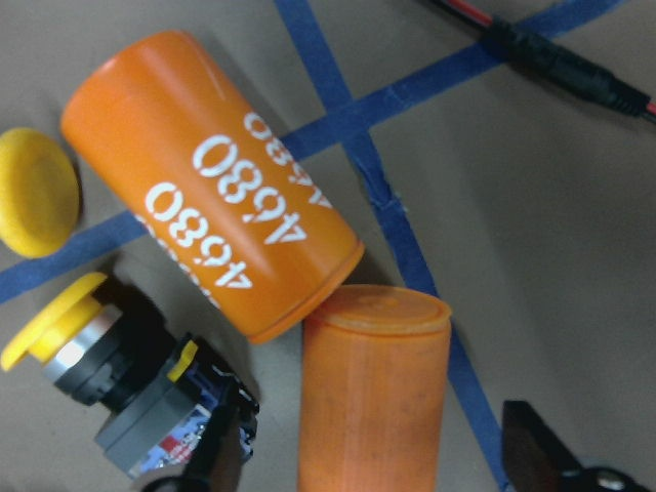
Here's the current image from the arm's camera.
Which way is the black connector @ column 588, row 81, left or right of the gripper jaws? Right.
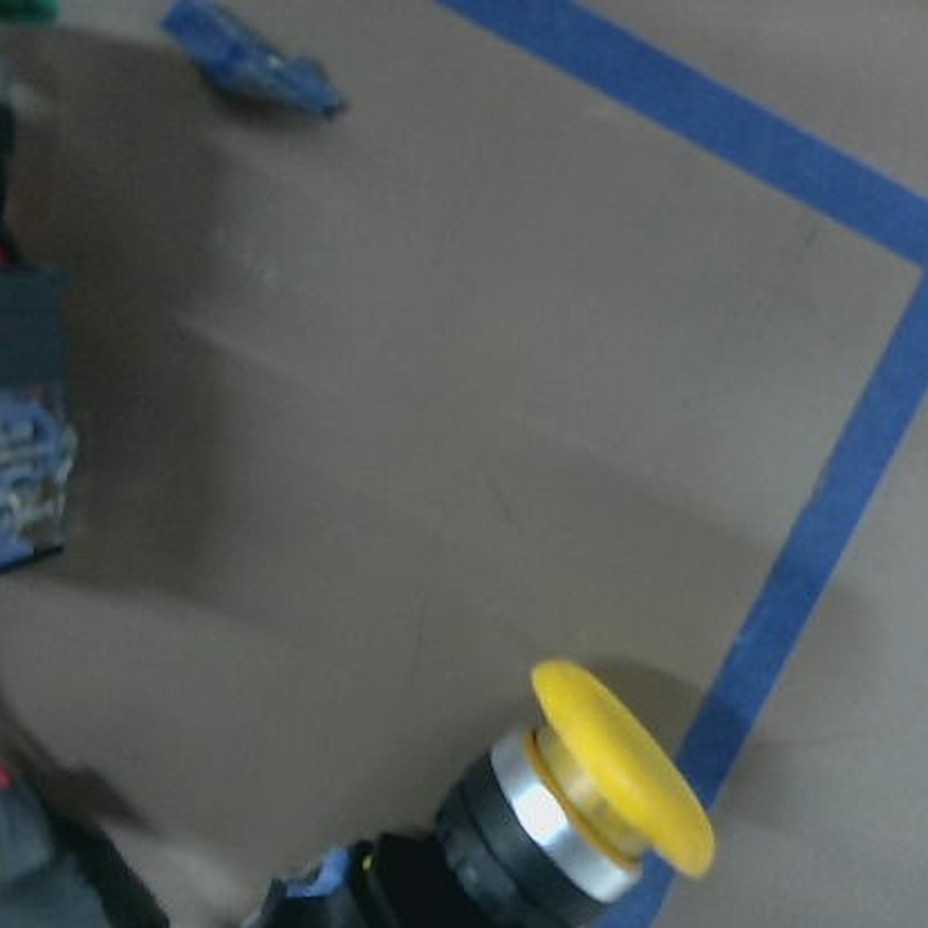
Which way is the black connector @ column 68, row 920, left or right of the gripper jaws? Left.
